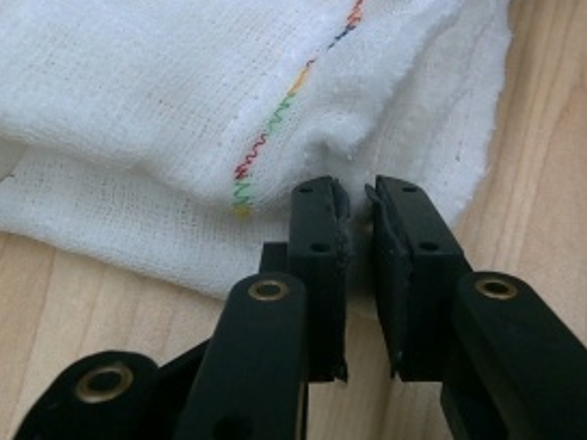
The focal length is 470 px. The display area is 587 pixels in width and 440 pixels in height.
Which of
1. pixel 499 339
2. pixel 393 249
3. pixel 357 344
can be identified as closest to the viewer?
pixel 499 339

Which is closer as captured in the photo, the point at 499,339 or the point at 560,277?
the point at 499,339

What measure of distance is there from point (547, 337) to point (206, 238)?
0.075m

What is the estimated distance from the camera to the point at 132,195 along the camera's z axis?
122 millimetres

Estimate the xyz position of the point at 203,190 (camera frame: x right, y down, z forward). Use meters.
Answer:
(-0.020, -0.007, 0.109)

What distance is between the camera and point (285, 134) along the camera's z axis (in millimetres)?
100

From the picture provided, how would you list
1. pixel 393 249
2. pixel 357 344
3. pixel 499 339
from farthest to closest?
pixel 357 344
pixel 393 249
pixel 499 339

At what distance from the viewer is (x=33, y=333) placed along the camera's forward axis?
0.395 ft

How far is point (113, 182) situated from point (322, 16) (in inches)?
2.60

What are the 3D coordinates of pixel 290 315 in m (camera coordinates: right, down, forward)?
(0.000, 0.014, 0.068)

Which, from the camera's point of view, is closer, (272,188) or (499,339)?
(499,339)

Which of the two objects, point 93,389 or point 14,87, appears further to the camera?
point 14,87

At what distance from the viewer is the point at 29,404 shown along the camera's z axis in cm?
11.4

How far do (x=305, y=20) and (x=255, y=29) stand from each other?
1.1 cm

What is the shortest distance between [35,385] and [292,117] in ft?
0.291

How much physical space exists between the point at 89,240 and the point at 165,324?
0.030m

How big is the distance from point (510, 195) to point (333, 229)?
5.8 centimetres

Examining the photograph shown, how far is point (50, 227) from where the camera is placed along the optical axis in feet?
0.410

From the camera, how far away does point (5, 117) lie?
0.373ft

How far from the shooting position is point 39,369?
4.58 inches

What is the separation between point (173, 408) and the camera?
0.213 feet

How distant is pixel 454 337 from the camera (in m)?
0.075

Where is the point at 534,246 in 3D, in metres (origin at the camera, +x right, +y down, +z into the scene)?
(0.058, 0.006, 0.109)
